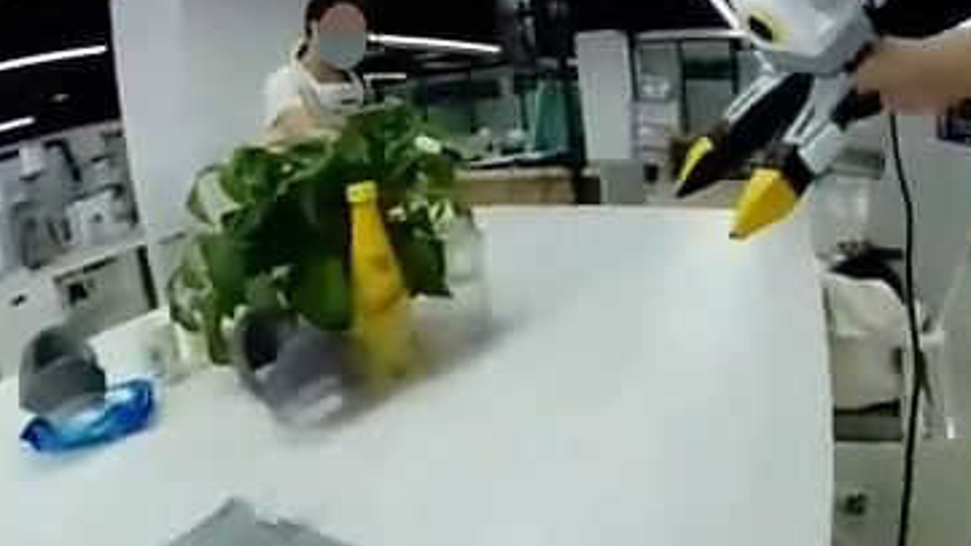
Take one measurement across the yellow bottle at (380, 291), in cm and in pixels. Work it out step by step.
Real size ≈ 20.5 cm
Edges: (374, 183), (385, 377)
Size in the image = √((385 − 374)² + (377 − 183)²) = 194 px
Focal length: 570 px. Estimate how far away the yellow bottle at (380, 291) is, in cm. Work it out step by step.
Distance from the camera = focal length × real size / size in the image = 570 × 20.5 / 194 = 60.2 cm
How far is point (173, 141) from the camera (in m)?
2.891
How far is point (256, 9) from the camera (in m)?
2.838
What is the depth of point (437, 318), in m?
0.783
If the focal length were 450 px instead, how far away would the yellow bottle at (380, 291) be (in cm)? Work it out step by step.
Distance from the camera = focal length × real size / size in the image = 450 × 20.5 / 194 = 47.6 cm
